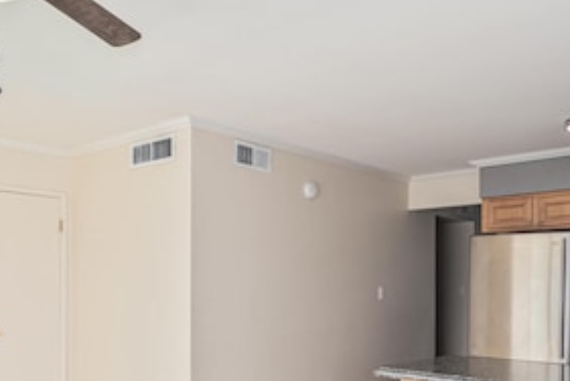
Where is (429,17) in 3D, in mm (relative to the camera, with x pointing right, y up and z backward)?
(607, 706, -2610)

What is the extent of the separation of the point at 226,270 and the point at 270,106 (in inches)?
49.6

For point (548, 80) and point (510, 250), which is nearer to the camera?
point (548, 80)

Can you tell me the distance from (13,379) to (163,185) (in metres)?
2.06

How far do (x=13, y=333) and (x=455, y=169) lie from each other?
4.17m

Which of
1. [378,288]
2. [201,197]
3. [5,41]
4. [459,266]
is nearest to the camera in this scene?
[5,41]

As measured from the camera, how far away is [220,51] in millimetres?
3051

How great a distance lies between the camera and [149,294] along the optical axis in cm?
445

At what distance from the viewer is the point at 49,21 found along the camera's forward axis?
2.78 metres

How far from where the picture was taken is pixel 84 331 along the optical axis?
5020mm

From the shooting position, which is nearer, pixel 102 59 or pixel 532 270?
pixel 102 59

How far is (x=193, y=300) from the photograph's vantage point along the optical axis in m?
4.16

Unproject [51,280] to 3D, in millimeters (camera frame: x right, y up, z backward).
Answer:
(-1959, -782, -5092)

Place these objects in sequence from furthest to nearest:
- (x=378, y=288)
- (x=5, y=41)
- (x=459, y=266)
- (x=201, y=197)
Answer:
(x=459, y=266) > (x=378, y=288) > (x=201, y=197) > (x=5, y=41)

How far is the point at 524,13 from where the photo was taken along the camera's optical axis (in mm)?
2548

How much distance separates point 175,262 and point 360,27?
2.26 m

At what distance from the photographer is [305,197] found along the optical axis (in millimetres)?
5080

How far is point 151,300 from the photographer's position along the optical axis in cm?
442

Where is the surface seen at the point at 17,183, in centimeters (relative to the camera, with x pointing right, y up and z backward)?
(-216, 3, -503)

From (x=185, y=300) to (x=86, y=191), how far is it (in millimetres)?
1615

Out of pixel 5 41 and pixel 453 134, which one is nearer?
pixel 5 41

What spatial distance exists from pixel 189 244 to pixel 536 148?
9.38ft

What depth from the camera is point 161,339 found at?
430 cm
